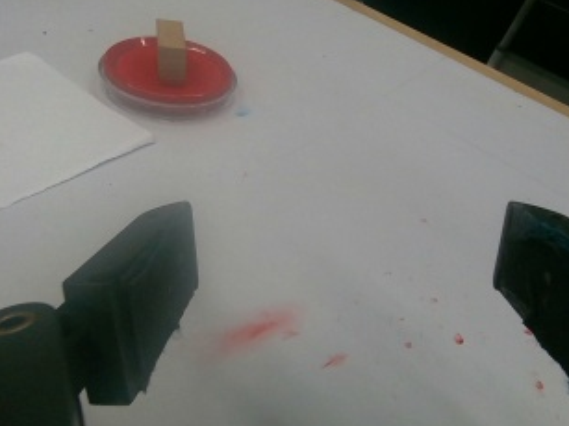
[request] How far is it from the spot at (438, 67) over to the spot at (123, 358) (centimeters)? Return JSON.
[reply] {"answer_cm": 40.6}
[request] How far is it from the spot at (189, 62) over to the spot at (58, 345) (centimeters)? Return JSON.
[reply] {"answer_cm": 23.6}
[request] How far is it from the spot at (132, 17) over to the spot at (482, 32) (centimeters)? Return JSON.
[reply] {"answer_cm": 158.6}
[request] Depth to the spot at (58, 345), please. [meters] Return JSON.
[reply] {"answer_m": 0.058}
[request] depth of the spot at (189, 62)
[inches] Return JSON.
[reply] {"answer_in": 10.3}
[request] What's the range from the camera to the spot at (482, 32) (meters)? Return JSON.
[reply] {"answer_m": 1.511}
